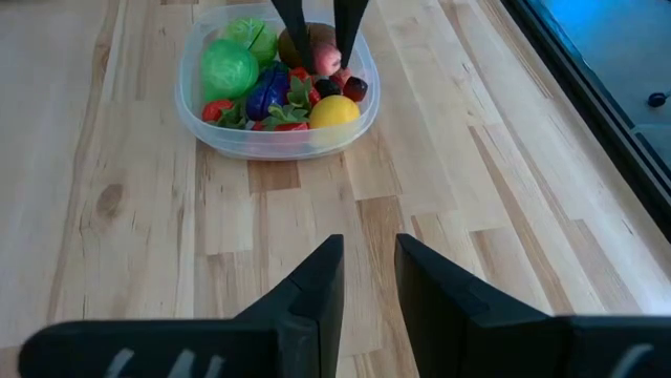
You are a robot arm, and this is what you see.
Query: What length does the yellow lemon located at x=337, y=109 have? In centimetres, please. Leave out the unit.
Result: 4.0
